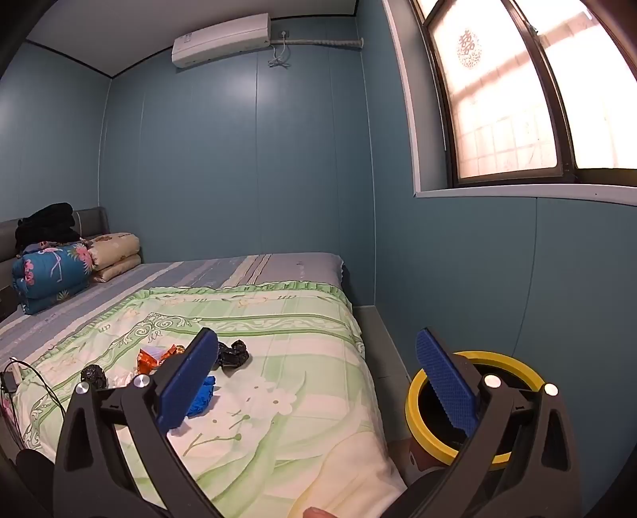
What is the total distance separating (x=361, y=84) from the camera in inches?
61.00

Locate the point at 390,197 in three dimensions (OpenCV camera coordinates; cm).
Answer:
(41.6, -36.0, 133.9)

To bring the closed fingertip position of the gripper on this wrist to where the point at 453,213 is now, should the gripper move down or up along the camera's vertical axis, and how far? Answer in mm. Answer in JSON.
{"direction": "up", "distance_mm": 178}

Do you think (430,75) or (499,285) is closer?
(499,285)

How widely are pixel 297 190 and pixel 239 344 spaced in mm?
1434

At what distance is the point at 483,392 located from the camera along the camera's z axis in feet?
0.20

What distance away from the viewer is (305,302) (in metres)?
0.77

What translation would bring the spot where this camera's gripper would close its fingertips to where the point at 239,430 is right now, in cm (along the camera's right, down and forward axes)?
(-12.5, 23.1, 17.3)

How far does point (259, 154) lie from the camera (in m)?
1.70

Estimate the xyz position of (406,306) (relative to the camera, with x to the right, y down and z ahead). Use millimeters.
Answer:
(442, 236, 1166)

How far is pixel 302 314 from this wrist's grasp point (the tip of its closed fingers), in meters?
0.57

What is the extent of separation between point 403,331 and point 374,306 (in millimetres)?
701

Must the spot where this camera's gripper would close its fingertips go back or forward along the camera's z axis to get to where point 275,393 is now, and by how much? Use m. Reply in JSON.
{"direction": "forward", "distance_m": 0.257}

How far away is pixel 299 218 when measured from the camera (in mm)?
1802

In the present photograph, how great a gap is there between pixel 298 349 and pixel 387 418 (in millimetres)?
654

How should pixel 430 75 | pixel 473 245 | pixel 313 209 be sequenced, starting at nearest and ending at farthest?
1. pixel 473 245
2. pixel 430 75
3. pixel 313 209

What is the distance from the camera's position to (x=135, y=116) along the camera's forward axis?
5.182 feet

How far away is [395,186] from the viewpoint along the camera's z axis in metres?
1.25

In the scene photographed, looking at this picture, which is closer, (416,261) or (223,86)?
(416,261)

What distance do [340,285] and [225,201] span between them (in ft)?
3.79

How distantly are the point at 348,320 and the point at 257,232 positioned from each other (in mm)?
1295

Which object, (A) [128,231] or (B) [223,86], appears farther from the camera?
(A) [128,231]

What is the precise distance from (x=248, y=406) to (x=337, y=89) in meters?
2.00

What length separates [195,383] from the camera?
8.2 cm

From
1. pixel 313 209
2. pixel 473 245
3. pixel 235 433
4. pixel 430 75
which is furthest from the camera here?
pixel 313 209

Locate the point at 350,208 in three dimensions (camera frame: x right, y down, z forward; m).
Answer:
(0.237, -0.377, 1.778)

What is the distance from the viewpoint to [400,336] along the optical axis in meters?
1.26
